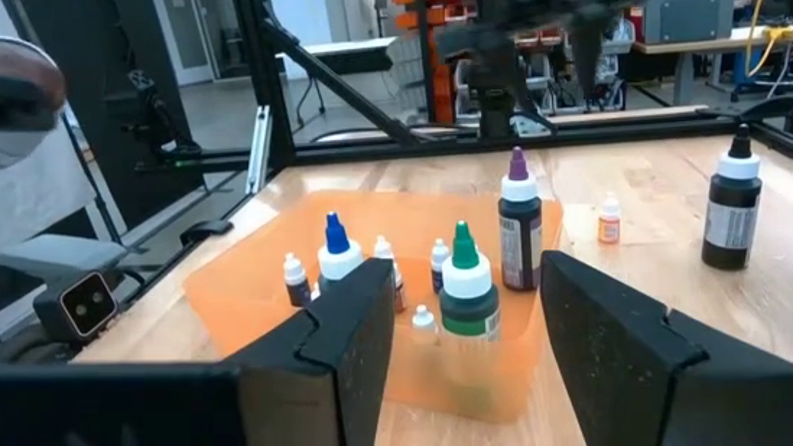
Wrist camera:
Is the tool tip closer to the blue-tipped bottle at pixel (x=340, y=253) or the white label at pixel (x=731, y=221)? blue-tipped bottle
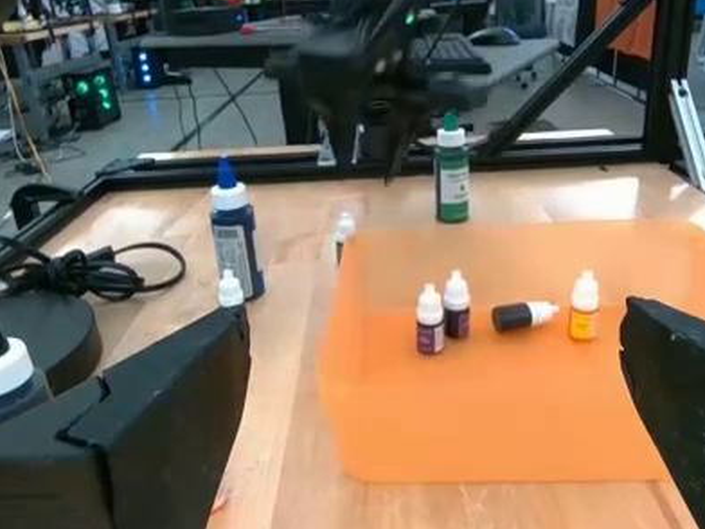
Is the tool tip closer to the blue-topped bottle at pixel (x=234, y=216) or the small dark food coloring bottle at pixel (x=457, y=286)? small dark food coloring bottle
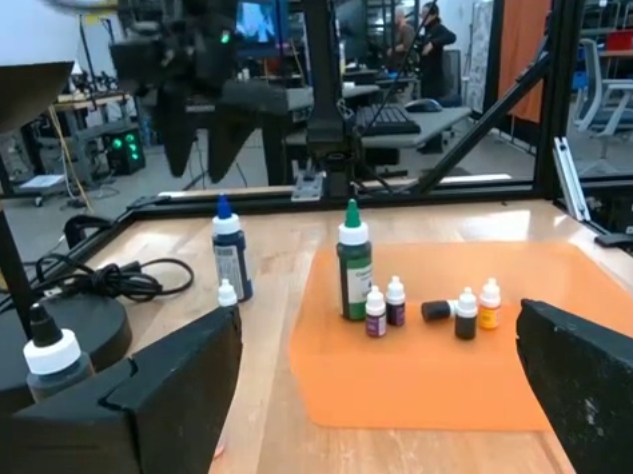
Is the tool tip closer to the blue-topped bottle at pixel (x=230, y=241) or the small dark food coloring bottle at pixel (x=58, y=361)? small dark food coloring bottle
